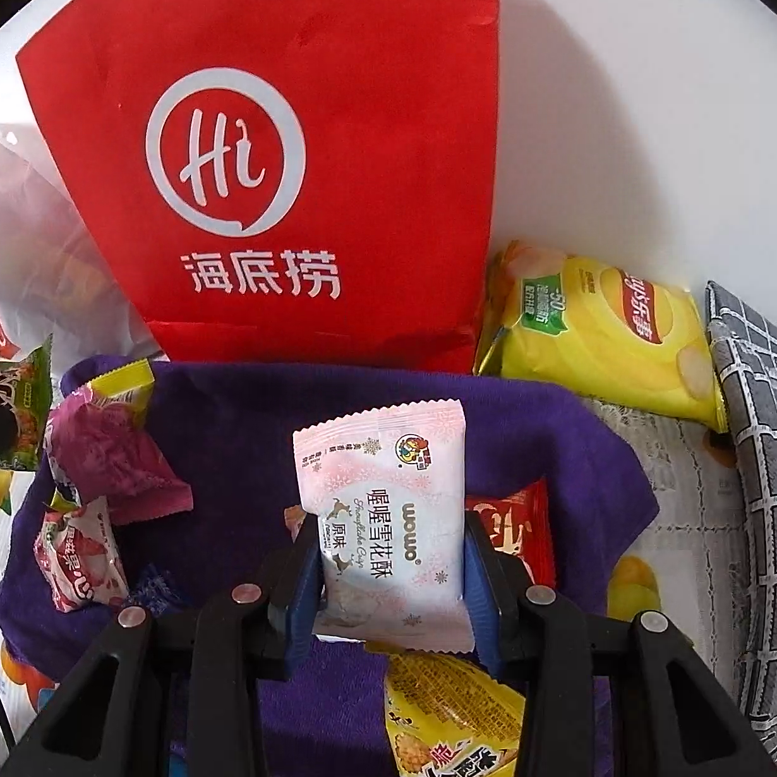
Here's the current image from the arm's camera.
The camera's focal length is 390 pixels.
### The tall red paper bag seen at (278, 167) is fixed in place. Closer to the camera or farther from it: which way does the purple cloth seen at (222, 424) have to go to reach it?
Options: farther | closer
closer

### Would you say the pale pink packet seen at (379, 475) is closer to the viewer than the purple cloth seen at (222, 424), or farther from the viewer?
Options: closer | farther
closer

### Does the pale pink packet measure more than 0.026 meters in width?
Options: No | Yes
Yes

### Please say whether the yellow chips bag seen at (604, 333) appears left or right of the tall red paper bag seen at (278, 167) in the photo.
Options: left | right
right

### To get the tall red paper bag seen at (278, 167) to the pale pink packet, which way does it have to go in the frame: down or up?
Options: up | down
down

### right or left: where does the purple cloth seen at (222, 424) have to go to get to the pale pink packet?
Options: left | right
right

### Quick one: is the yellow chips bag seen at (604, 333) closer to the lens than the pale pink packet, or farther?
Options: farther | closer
farther

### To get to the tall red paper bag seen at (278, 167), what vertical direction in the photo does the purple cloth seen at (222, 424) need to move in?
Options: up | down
up

